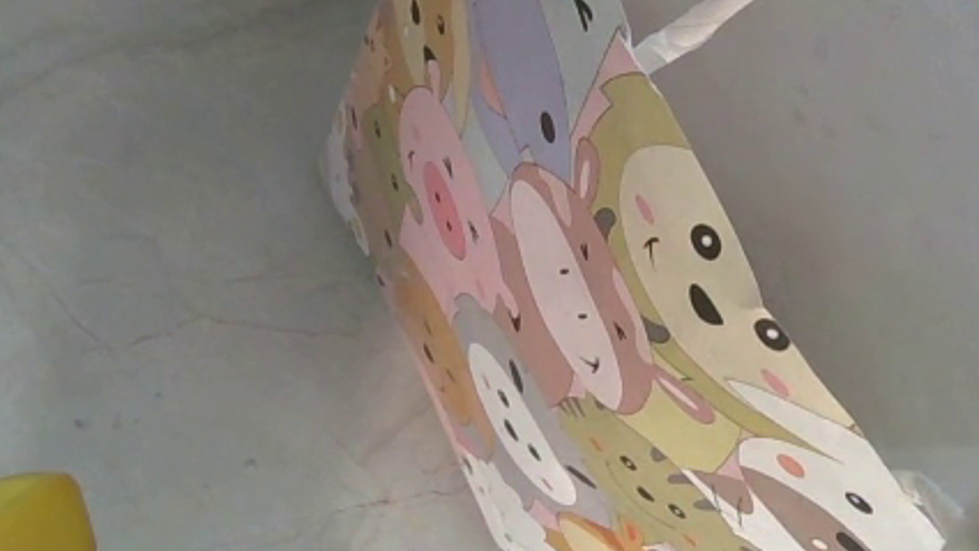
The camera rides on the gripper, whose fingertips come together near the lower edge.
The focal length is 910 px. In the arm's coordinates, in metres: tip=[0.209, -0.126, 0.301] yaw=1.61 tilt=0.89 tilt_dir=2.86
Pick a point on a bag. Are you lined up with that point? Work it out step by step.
Bag: pixel (666, 469)
Spot straight below the gripper: (272, 535)
Offset right in the image ≈ 0.058 m
Offset up in the image ≈ 0.012 m
Image right, in the arm's axes = (cos(yaw), sin(yaw)) = (cos(1.61), sin(1.61)) = (-0.039, 0.999)
Image up, in the arm's axes = (-sin(yaw), cos(yaw)) = (-0.999, -0.039)
Move = offset right × image right + offset up × image up = 0.058 × (-0.039, 0.999) + 0.012 × (-0.999, -0.039) = (-0.014, 0.057) m
Goal = tip + move = (0.209, -0.126) + (-0.014, 0.057) = (0.195, -0.069) m
Length of the move = √((-0.014)² + 0.057²) = 0.059 m
Lined up (within 0.02 m)? 0.059 ≥ 0.02, so no
